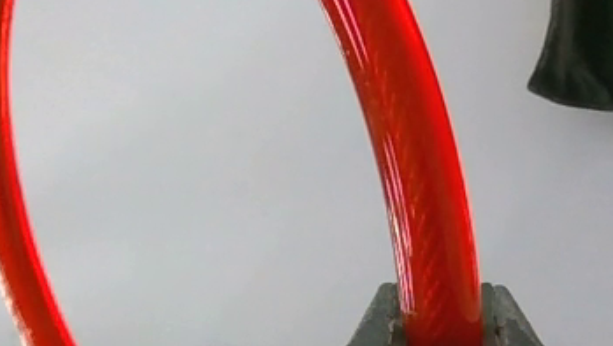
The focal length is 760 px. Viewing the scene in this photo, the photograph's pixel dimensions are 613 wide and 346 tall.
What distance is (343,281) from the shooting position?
27.79 inches

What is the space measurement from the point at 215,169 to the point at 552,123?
31.9 centimetres

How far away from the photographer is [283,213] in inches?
28.61

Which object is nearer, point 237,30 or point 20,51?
point 237,30

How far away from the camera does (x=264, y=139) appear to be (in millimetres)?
734

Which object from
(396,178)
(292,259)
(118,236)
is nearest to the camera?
(396,178)

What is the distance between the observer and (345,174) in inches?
27.83

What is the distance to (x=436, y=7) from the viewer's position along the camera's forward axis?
68.0 centimetres

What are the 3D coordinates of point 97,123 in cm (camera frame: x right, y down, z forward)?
(-19.7, -4.6, 79.3)

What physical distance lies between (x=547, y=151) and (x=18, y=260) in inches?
20.27

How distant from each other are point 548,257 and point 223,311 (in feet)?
1.02

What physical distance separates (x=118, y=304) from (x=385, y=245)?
0.900ft

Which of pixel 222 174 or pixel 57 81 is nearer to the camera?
pixel 222 174

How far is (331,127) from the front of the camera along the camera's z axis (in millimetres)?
712

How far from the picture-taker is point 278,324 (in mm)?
727

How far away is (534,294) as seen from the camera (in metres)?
0.65

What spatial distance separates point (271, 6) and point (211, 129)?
0.13 m

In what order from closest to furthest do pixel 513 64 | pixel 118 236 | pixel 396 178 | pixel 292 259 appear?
pixel 396 178, pixel 513 64, pixel 292 259, pixel 118 236

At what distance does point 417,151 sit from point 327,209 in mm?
601

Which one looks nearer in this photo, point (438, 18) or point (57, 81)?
point (438, 18)

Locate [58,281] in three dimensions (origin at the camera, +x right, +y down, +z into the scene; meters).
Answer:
(-0.238, 0.109, 0.805)

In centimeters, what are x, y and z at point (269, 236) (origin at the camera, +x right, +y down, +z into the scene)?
(-3.2, 6.0, 73.2)

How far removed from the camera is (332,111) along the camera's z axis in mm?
711
